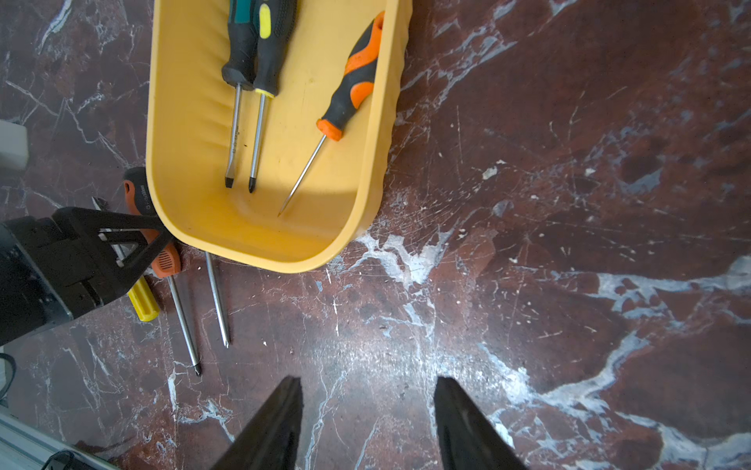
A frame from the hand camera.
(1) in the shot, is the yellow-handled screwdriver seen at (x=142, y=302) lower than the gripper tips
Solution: No.
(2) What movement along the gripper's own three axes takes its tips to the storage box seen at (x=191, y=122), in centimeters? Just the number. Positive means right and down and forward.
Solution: (-13.2, -7.1, +14.8)
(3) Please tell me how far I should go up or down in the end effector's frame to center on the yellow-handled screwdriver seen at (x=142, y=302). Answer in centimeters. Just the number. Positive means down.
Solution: +8.9
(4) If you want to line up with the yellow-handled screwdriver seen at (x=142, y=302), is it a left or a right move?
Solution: left
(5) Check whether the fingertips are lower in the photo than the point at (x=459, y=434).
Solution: No.
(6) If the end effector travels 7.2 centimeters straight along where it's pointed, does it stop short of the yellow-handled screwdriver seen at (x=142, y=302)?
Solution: Yes.
